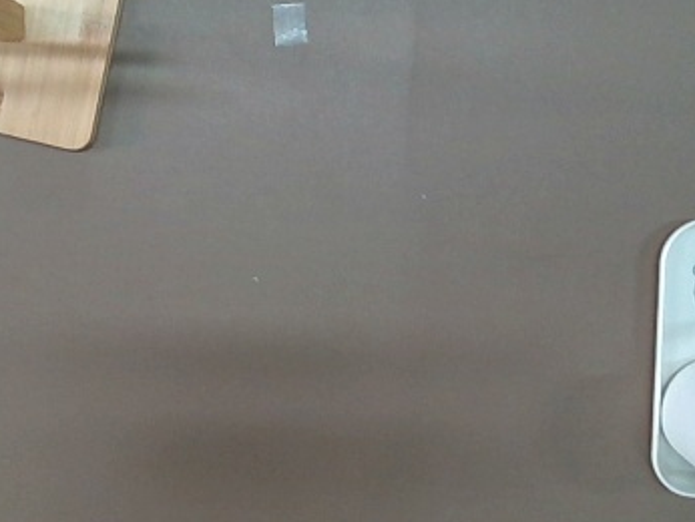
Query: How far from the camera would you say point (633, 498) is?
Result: 63.3 centimeters
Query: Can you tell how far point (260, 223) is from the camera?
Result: 59.1 centimeters
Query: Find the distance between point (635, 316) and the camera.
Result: 61.7 centimeters
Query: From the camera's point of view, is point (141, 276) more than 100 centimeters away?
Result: No
